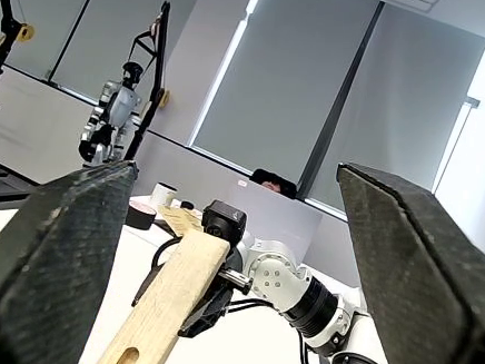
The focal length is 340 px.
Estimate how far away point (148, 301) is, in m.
0.262
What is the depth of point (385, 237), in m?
0.072
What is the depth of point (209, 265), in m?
0.289
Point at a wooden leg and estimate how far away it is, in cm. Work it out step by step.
Position in the image: (159, 320)
Edges: (139, 303), (178, 330)
Size in the image = sqrt((178 - 139)^2 + (330 - 303)^2) = 47 px
True size: about 3.7 cm
Distance from the camera = focal length * true size / size in the image = 340 * 3.7 / 47 = 26.8 cm
